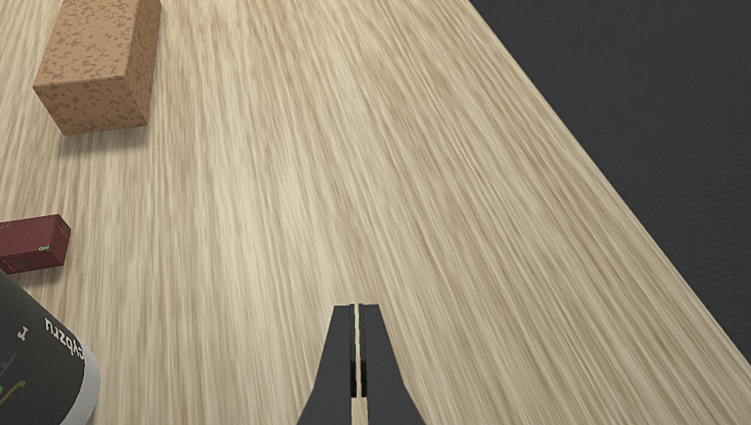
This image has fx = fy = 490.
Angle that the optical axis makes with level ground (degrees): 52
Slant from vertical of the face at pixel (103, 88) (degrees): 0
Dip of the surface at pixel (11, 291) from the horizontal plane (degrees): 90
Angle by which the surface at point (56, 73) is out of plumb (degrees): 90
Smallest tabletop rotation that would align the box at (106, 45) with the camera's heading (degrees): 12
